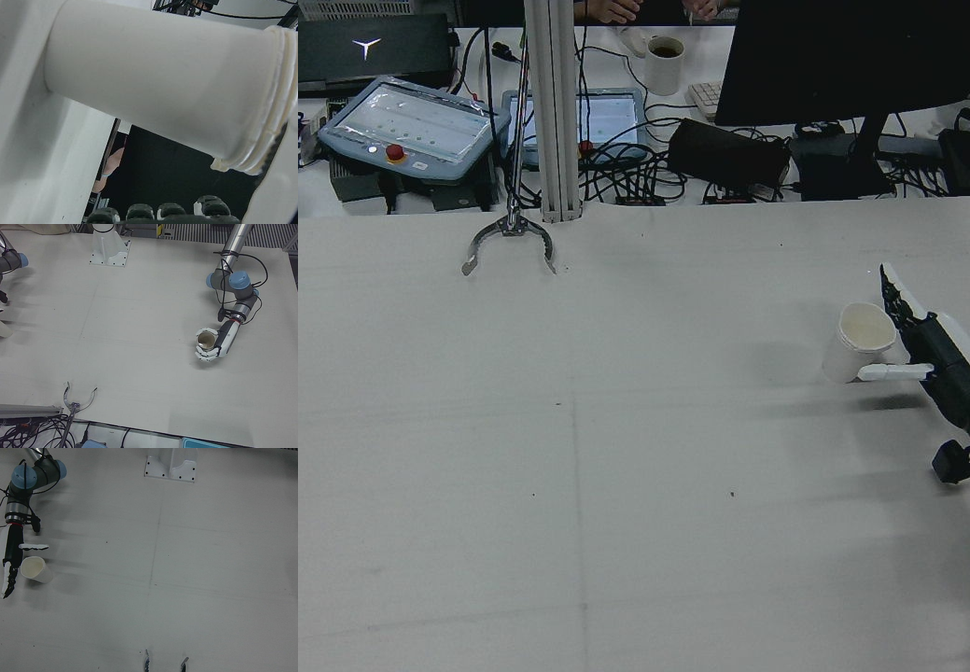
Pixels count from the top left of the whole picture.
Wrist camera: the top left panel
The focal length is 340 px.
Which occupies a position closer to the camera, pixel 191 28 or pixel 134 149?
pixel 191 28

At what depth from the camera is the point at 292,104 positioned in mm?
145

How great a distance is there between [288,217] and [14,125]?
4.80 inches

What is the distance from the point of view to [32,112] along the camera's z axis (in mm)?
170

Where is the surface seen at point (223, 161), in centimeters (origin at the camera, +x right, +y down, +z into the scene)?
(3.8, 2.6, 17.4)

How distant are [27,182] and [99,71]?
8.3 centimetres

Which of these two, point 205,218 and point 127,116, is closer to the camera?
point 205,218

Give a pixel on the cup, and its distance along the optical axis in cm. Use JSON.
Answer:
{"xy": [171, 97], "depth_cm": 15.2}

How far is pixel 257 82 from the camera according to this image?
142 mm

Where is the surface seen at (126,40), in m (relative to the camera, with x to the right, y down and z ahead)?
(-0.010, -0.033, 0.155)

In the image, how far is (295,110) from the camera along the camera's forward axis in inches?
3.30

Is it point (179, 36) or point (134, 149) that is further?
point (134, 149)

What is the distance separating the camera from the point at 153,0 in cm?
57.6

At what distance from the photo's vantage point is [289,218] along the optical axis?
7.3 centimetres

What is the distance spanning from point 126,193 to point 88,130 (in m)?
0.38

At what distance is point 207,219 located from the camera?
0.324ft

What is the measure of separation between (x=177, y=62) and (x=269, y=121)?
0.05 m

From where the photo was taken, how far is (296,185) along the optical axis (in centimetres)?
7.6
